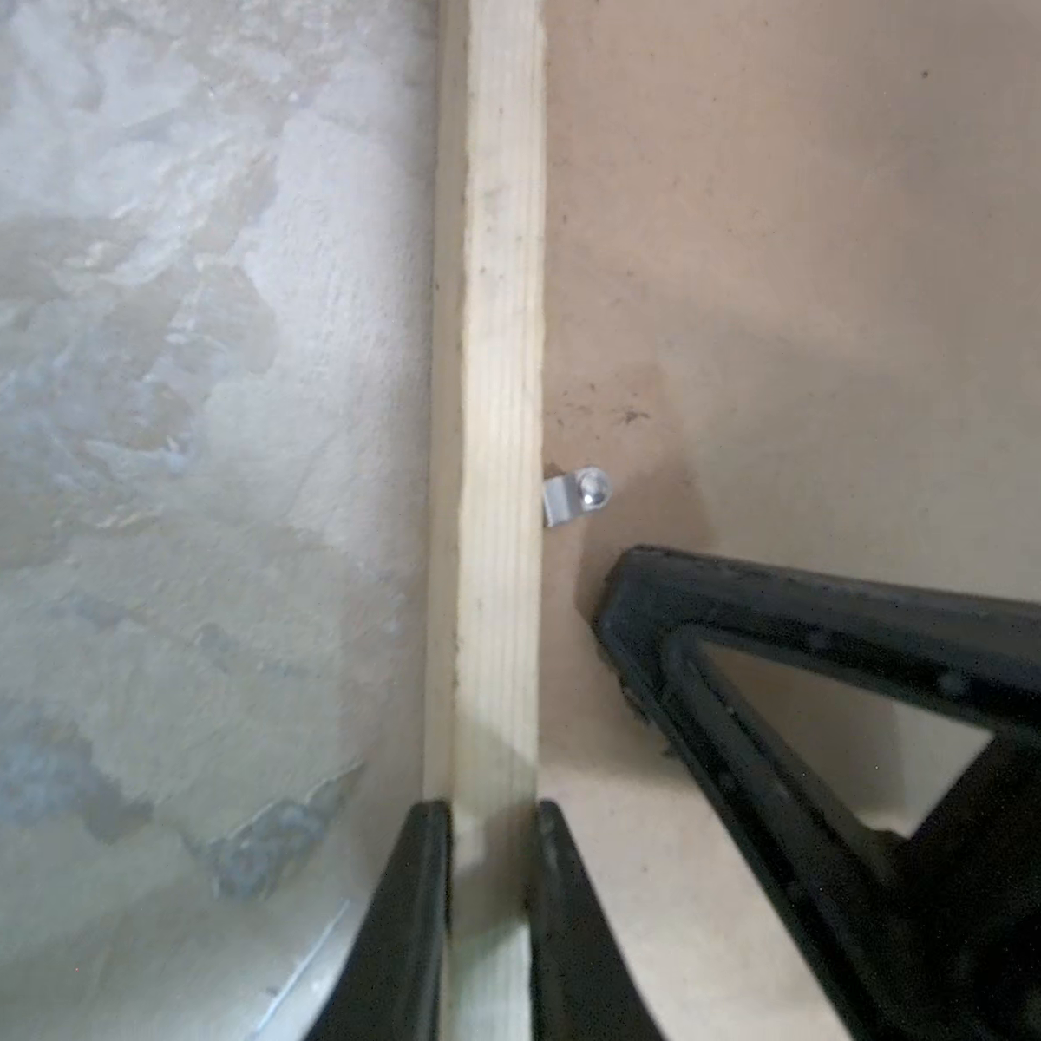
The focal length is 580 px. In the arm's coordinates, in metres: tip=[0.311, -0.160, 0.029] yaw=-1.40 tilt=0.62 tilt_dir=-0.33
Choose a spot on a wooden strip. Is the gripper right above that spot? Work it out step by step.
Wooden strip: at (490, 135)
Where the gripper would land: (481, 842)
Gap right in the image ≈ 0.001 m
Gap up in the image ≈ 0.109 m
Image right, in the arm's axes = (cos(yaw), sin(yaw)) = (cos(-1.40), sin(-1.40)) = (0.170, -0.985)
Image up, in the arm's axes = (-sin(yaw), cos(yaw)) = (0.985, 0.170)
Move = gap right × image right + gap up × image up = 0.001 × (0.170, -0.985) + 0.109 × (0.985, 0.170) = (0.108, 0.018) m
New position = tip + move = (0.311, -0.160) + (0.108, 0.018) = (0.419, -0.142) m
Distance to move = √(0.108² + 0.018²) = 0.109 m
Lined up (within 0.02 m)? 0.109 ≥ 0.02, so no
